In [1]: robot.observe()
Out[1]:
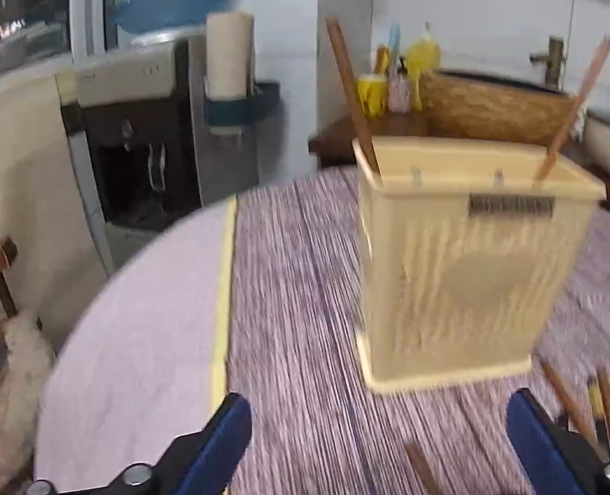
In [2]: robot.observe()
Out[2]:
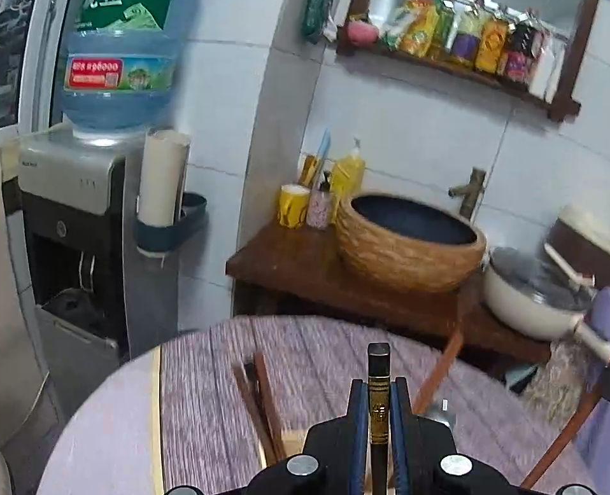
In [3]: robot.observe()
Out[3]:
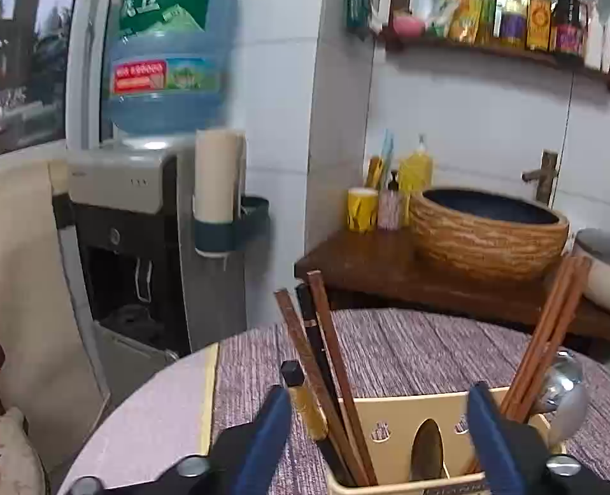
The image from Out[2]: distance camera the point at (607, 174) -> ~95.5 cm
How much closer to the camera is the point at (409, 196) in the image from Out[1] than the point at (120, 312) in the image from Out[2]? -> 61.9 cm
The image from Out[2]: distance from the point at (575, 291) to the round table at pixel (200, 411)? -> ~84.0 cm
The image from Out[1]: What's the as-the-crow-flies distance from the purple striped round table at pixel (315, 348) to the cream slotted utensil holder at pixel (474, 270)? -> ~14.3 cm
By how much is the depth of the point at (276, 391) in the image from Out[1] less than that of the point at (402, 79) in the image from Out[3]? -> 80.0 cm
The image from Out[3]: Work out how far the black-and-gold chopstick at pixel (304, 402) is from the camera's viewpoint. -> ~14.7 cm
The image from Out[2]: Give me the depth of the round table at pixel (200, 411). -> ~48.2 cm
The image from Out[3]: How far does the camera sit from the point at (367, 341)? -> ~55.1 cm
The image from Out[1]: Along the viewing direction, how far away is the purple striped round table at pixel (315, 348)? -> ~29.4 cm
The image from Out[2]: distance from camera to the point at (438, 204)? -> ~116.5 cm
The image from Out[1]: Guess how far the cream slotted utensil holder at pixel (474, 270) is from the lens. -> ~20.0 cm
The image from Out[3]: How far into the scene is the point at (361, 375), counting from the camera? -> ~47.8 cm
